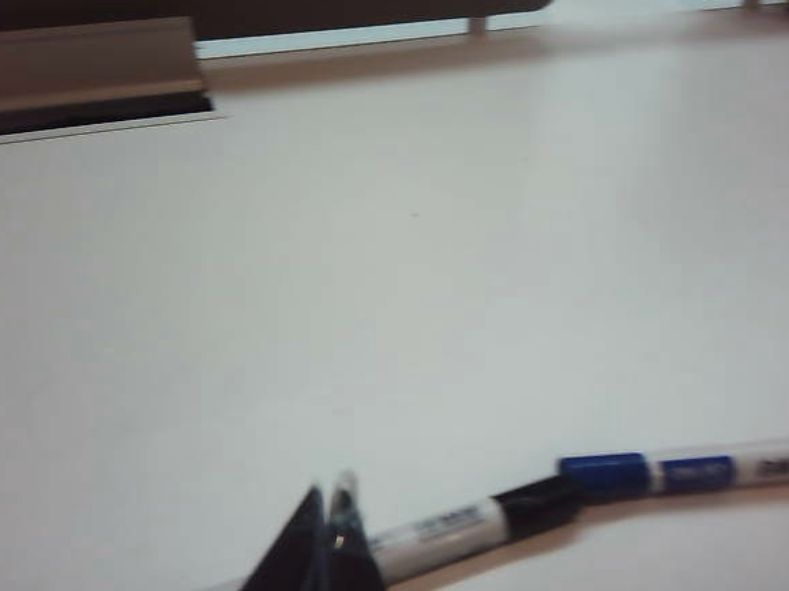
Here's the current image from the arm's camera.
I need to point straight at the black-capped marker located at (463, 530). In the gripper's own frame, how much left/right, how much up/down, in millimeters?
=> 34mm right; 101mm down
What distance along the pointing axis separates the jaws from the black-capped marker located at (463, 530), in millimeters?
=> 76mm
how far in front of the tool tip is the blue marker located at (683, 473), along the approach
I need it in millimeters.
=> 99mm
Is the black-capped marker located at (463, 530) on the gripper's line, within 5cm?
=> nope
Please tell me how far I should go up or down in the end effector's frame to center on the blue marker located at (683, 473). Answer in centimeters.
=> 9.8cm down
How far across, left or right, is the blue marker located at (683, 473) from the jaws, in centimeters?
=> 11.7cm right
